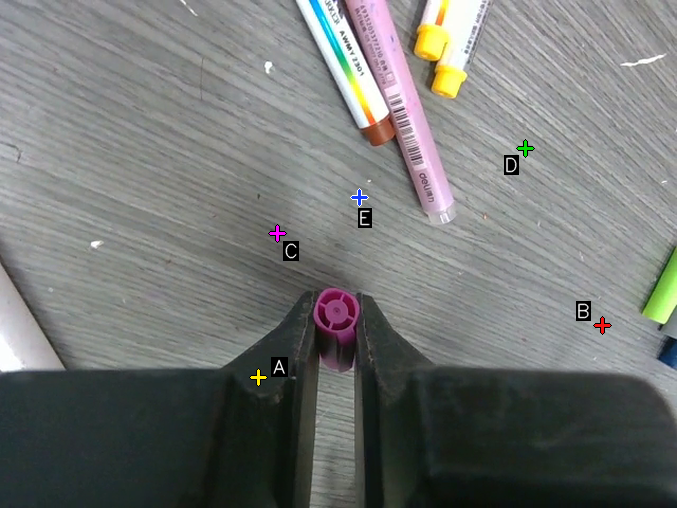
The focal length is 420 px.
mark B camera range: 21.5 centimetres.
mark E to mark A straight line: 8.5 centimetres.
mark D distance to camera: 16.4 centimetres.
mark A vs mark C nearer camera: Mark A.
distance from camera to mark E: 14.5 centimetres.
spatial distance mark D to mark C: 10.4 centimetres.
